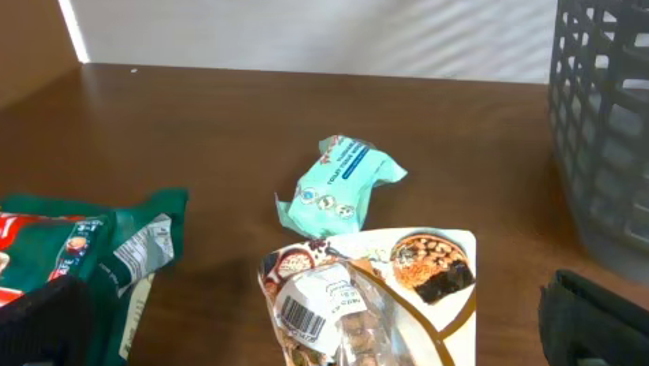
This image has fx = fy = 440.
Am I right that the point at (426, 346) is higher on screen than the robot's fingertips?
no

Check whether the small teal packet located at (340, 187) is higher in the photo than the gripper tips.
yes

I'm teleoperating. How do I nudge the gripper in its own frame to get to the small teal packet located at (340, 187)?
right 0.9 centimeters, down 10.8 centimeters and forward 21.7 centimeters

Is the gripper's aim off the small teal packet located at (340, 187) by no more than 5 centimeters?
no

